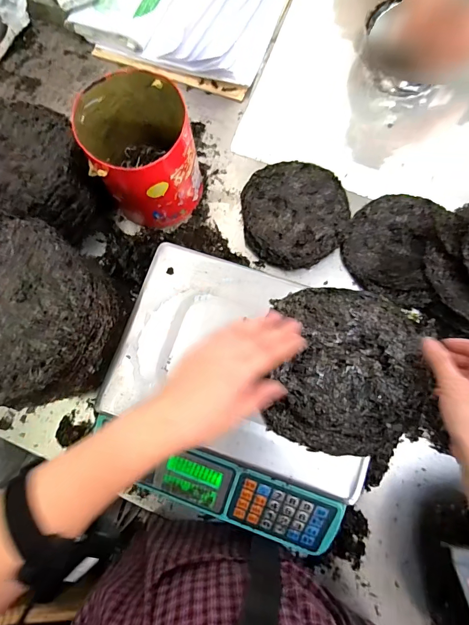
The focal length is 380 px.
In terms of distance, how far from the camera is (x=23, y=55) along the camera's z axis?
2.594ft

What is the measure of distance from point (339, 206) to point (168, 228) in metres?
0.31

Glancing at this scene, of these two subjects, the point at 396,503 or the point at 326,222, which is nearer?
the point at 396,503

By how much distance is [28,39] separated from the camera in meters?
0.80

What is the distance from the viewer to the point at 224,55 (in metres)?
0.73

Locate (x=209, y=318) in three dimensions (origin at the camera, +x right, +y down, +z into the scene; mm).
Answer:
(-32, 8, 482)

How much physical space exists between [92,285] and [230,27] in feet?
2.05

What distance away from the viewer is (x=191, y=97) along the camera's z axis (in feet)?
2.52

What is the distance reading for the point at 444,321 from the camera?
2.032ft

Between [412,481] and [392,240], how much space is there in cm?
38.9

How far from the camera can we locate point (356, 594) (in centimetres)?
55.3

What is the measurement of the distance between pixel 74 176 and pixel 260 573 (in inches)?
23.24

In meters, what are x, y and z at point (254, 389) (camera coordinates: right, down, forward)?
(0.017, 0.068, 0.335)

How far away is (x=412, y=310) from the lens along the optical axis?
2.133 feet

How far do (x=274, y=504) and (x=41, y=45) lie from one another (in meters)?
0.98

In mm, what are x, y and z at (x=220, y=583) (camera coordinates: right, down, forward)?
(-14, 261, 364)

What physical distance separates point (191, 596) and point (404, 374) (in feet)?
1.03

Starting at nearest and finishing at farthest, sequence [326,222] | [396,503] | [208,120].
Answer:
[396,503] < [326,222] < [208,120]

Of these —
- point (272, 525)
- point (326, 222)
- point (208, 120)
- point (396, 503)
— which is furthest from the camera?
point (208, 120)

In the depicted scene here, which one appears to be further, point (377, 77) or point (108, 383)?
point (377, 77)

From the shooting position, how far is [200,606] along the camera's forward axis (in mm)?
336

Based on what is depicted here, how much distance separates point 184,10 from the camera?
76.7cm

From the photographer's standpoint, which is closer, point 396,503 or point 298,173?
point 396,503
